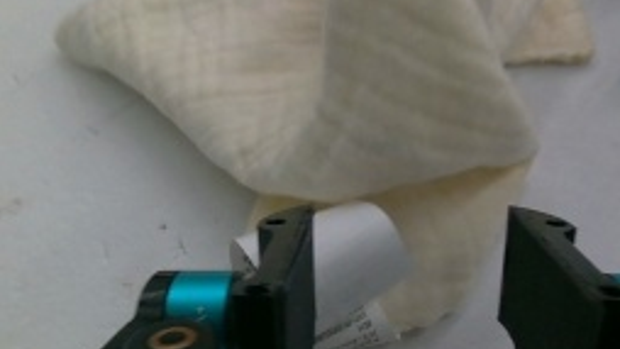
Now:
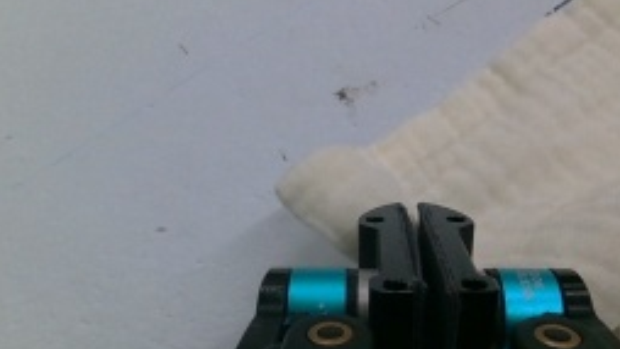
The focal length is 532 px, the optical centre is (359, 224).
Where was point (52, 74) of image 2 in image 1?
out of view
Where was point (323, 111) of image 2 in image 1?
out of view
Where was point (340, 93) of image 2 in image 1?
out of view
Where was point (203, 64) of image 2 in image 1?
out of view
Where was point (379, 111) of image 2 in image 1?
[22, 230]
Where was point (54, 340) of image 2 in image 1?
out of view
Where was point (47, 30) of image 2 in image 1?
out of view
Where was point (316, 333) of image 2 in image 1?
on the gripper
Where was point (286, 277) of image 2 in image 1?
on the gripper
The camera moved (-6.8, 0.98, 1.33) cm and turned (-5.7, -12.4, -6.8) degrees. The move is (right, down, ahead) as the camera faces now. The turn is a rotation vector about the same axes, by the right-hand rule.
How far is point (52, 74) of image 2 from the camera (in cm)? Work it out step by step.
Same point in image 1: out of view, so can't triangulate
Depth by eye: about 17.3 cm
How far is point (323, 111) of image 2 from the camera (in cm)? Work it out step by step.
Same point in image 1: out of view, so can't triangulate
Depth by eye: about 15.9 cm
